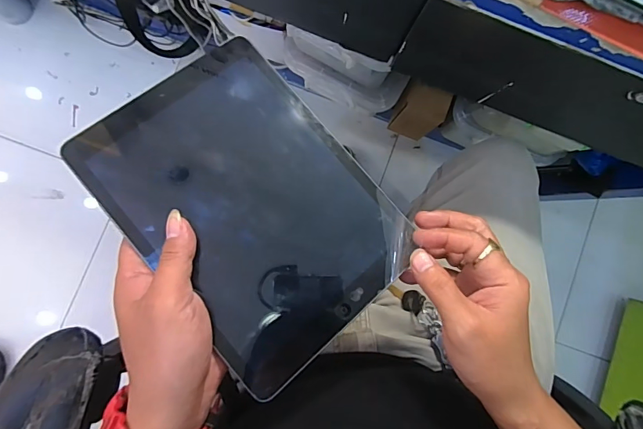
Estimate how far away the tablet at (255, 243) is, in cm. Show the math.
Edge pixels: (149, 88), (341, 331)
Actual size ≈ 23.6 cm
Size in pixels = √((341 - 149)² + (331 - 88)²) = 310 px
Focal length ≈ 410 px
Distance from the camera = focal length · actual size / size in pixels = 410 · 23.6 / 310 = 31.2 cm
